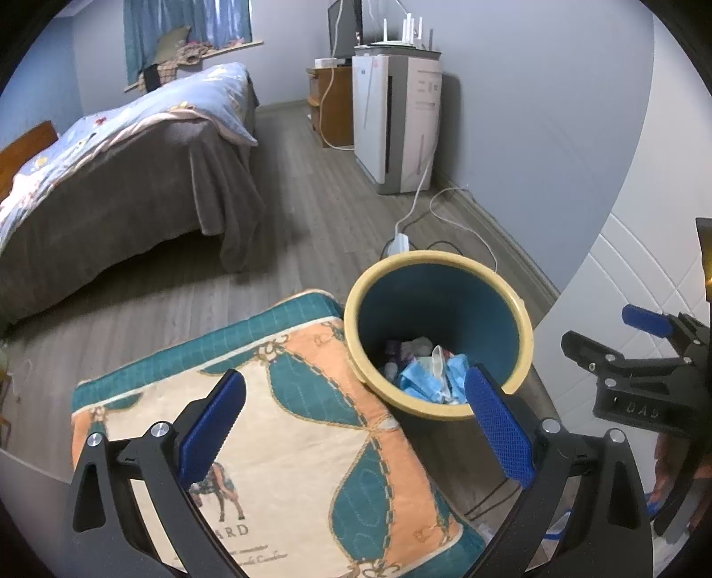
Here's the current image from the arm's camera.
> Judging from the image, how far is the surface at (169, 393) from the patterned cushion at (285, 427)?
approx. 17.6cm
> Quick one: depth of the patterned cushion at (285, 427)?
approx. 27.7cm
> Give the depth of the surface at (424, 152) relative to the camera.
approx. 93.4cm
> please estimate depth for the surface at (169, 393)
approx. 29.2cm
> What's nearer the camera in this picture, the surface at (287, 117) or the surface at (165, 438)?
the surface at (165, 438)
> Which would the camera see as farther away: the surface at (383, 524) or the surface at (468, 202)?
the surface at (468, 202)
> How much distance separates the camera from the surface at (308, 122)?
approx. 188.8cm
> In the actual world, the surface at (424, 152) is how far from the surface at (308, 122)?
approx. 143.5cm
